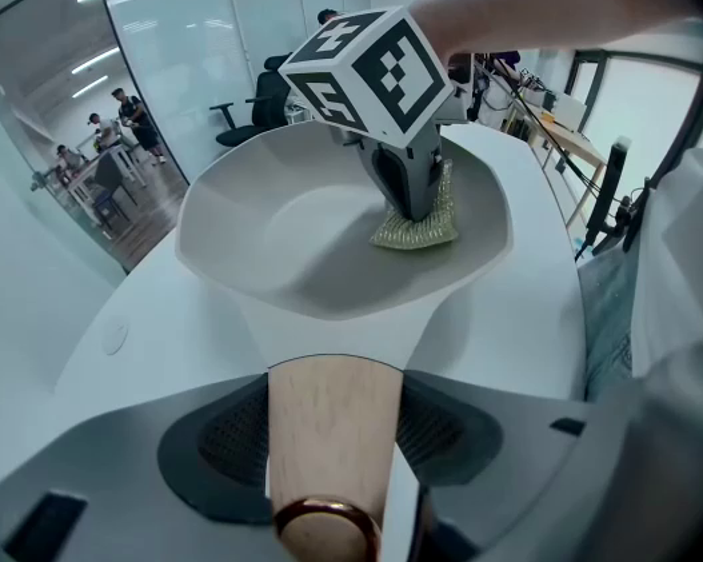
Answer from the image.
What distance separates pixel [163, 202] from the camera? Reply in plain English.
I'd say 168.5 centimetres.
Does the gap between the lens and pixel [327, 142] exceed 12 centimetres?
yes
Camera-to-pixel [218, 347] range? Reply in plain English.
Looks like 17.7 centimetres.
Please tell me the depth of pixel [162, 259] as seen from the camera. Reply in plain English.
I'd say 23.8 centimetres.
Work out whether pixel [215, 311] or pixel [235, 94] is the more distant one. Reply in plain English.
Pixel [235, 94] sits farther back.
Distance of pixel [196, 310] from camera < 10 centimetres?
no
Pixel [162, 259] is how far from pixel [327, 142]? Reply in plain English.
32.3 centimetres or so.
